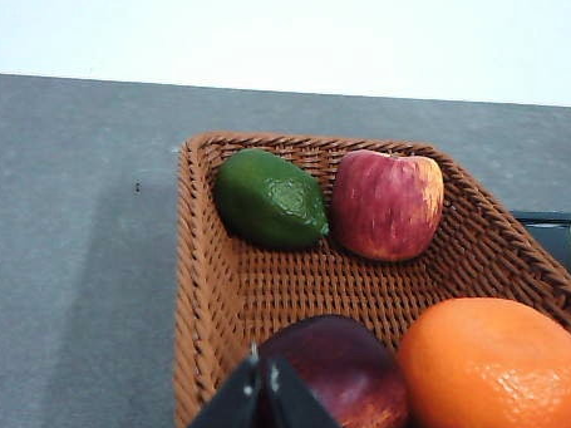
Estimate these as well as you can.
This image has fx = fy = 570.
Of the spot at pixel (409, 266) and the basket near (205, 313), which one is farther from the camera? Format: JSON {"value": "spot at pixel (409, 266)"}
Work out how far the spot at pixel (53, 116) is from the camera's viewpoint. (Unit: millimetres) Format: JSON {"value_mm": 570}
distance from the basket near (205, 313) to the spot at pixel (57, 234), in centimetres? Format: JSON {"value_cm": 20.2}
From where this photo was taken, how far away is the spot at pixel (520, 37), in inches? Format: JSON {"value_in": 29.6}
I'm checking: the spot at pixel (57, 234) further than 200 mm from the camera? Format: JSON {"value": true}
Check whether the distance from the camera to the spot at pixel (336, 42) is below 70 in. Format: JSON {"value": true}
